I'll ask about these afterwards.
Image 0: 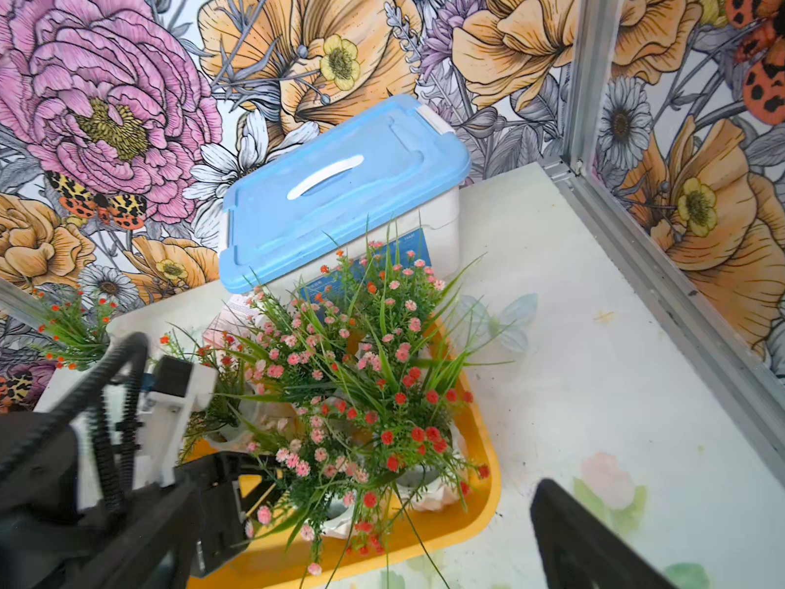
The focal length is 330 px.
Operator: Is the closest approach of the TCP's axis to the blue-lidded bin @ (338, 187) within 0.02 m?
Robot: Nope.
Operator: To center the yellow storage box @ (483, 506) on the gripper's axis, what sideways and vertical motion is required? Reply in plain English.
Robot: Move 0.097 m to the right and 0.168 m down.
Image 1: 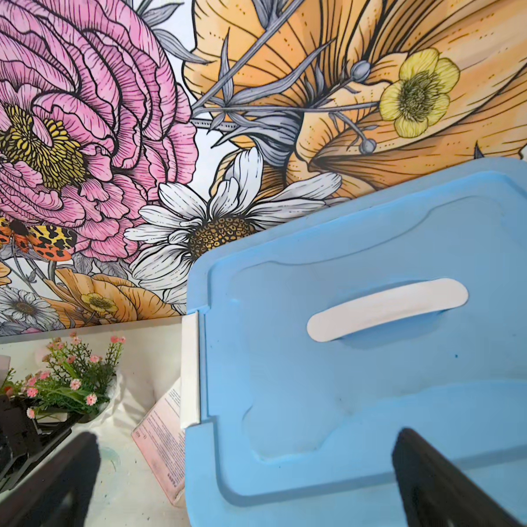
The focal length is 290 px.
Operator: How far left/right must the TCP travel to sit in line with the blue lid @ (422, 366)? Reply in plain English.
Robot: Approximately 0.115 m to the right.
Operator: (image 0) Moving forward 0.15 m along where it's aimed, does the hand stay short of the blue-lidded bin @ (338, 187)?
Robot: Yep.
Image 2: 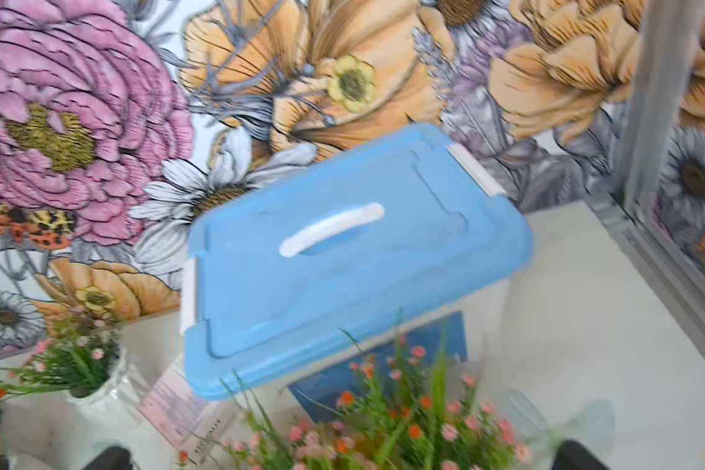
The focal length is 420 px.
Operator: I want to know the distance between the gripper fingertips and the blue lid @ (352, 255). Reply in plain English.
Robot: 0.296 m in a straight line.
